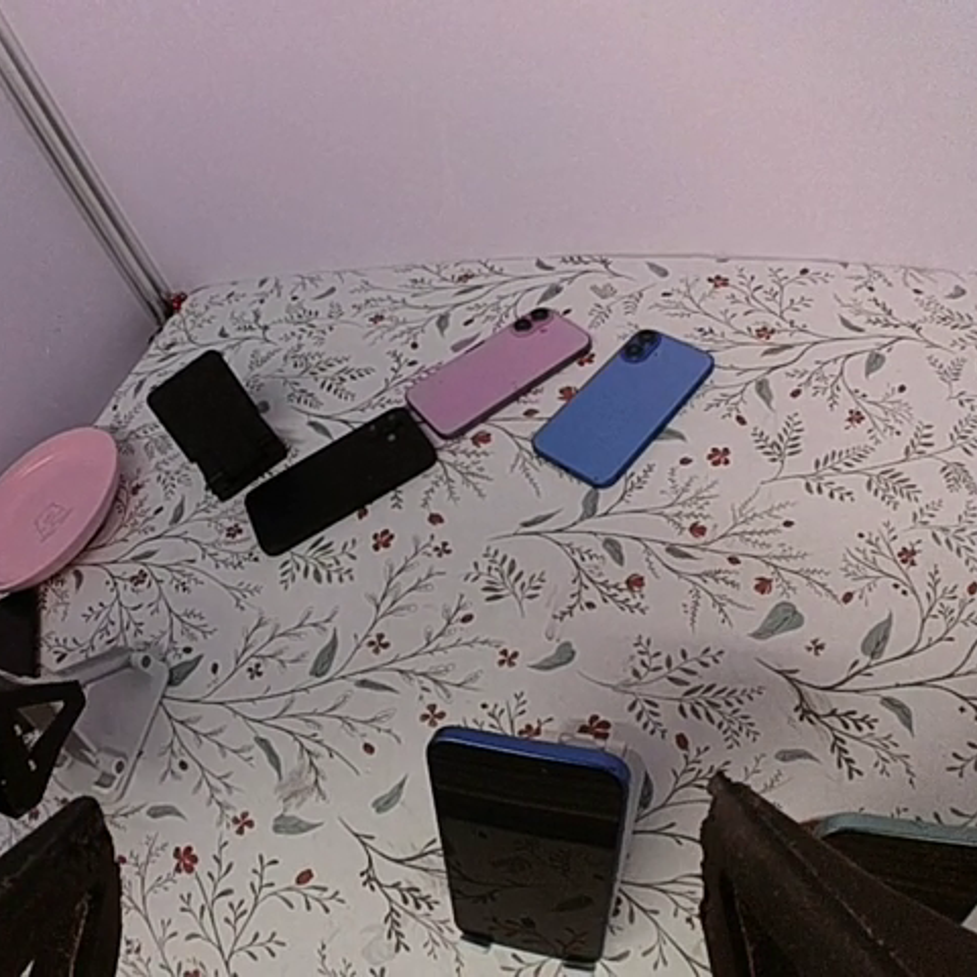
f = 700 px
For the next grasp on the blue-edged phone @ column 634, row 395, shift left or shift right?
right
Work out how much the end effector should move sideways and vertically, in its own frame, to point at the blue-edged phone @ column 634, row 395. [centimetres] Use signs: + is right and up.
(16.8, -5.8)
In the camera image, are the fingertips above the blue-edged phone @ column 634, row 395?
no
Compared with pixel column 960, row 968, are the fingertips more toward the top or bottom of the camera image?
top
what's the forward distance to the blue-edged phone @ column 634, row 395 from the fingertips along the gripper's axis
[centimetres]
39.4
